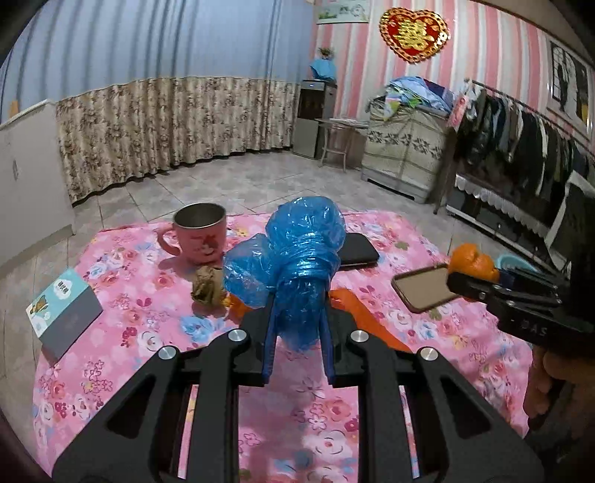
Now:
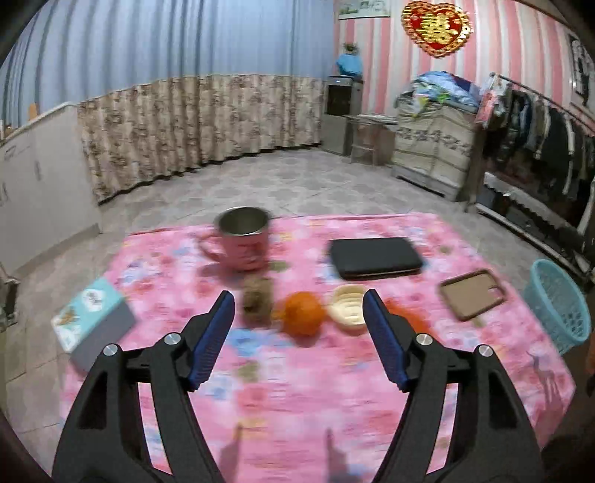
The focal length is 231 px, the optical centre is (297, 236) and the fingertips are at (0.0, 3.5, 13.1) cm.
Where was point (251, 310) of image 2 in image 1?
[204, 298]
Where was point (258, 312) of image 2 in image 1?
[211, 300]
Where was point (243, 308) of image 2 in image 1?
[196, 296]
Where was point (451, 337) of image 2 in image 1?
[404, 328]
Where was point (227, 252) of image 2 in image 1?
[182, 244]
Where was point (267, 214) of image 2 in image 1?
[225, 210]
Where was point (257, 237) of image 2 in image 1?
[210, 230]
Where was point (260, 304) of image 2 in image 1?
[213, 293]
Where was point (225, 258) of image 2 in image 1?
[182, 251]
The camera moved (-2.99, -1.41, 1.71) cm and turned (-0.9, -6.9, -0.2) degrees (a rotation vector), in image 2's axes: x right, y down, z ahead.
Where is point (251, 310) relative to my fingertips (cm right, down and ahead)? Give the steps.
Same point in image 1: (204, 298)
Lens distortion: too large to triangulate
Depth ≈ 23.9 cm
Right of the camera ≈ -4.9 cm
Down from the camera ≈ 8.0 cm
Offset = (right, down, depth) - fingertips = (-4.9, 8.0, 23.9) - (0.0, 3.5, 13.1) = (-4.9, 4.5, 10.8) cm
Would closing now pinch that exact spot? no
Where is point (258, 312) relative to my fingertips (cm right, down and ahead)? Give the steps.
Same point in image 1: (211, 300)
Lens distortion: too large to triangulate
Depth ≈ 23.8 cm
Right of the camera ≈ -4.2 cm
Down from the camera ≈ 8.2 cm
Offset = (right, down, depth) - fingertips = (-4.2, 8.2, 23.8) - (0.0, 3.5, 13.1) = (-4.2, 4.7, 10.7) cm
Would closing now pinch that exact spot? no
